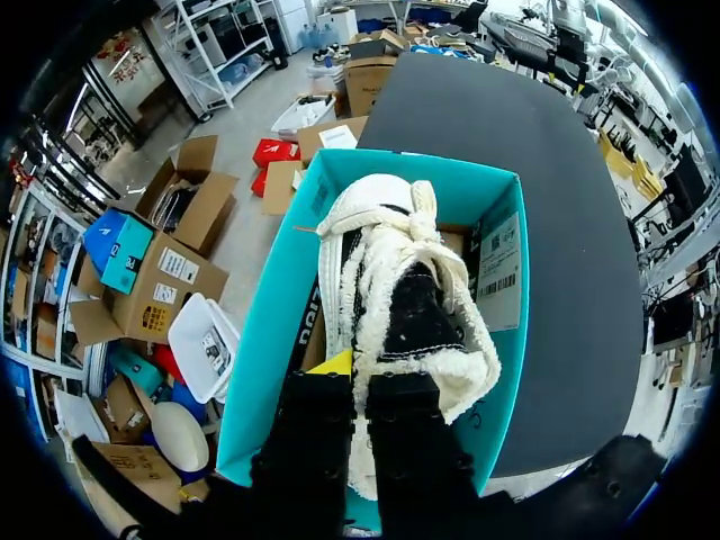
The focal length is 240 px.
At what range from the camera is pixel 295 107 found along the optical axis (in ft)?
4.350

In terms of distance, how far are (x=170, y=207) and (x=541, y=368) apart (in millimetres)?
1721

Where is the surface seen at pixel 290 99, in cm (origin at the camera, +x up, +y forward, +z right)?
(164.0, 187.0, -71.0)

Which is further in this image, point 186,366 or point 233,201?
point 233,201

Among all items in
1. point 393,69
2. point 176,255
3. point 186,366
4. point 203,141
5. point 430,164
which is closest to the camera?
point 430,164

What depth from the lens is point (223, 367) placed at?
34.95 inches

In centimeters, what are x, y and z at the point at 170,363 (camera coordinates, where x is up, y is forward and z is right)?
(-48.9, 80.7, -94.4)

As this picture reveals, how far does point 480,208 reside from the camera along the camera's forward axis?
0.257 m

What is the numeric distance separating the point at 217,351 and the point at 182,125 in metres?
3.201

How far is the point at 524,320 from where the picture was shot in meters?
0.146

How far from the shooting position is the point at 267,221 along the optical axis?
1328 millimetres

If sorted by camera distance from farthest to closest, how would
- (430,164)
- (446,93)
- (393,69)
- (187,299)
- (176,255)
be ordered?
1. (187,299)
2. (176,255)
3. (393,69)
4. (446,93)
5. (430,164)

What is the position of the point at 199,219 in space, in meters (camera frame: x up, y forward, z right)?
(0.236, 1.028, -0.857)

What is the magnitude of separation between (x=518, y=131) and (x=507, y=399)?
1.865 ft

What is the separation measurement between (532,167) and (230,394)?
0.595 m

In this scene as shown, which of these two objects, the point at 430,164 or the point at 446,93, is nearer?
the point at 430,164

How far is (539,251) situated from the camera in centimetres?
30.8

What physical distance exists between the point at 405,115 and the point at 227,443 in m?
0.628

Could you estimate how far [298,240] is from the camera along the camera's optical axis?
22.6 cm

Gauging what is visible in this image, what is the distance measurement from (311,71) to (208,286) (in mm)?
1815

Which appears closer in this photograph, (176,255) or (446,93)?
(446,93)

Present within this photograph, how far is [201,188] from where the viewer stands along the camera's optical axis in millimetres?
1074

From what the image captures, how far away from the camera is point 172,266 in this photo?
0.827 metres
